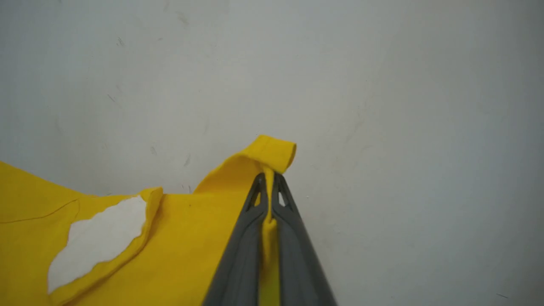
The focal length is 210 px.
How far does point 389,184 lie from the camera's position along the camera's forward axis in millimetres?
326

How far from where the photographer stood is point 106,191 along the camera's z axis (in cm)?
40.1

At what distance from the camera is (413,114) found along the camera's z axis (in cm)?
29.5

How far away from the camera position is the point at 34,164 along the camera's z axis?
40.8cm

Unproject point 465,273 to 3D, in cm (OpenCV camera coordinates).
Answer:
(34.4, 21.4, 35.0)

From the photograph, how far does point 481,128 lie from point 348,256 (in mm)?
290

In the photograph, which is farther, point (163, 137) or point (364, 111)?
point (163, 137)

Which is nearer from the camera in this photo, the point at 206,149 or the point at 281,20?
the point at 281,20

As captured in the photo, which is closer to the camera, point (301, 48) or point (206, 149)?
point (301, 48)

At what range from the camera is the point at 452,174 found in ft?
1.011

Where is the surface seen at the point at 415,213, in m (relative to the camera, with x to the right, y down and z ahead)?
(0.235, 0.100, 0.333)

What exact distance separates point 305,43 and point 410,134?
201mm

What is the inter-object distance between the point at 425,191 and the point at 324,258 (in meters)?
0.204

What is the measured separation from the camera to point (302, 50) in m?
0.292

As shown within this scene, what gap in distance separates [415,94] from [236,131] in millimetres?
268

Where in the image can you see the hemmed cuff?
(276, 151)

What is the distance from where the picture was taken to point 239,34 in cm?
29.5

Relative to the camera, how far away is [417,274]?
364 mm
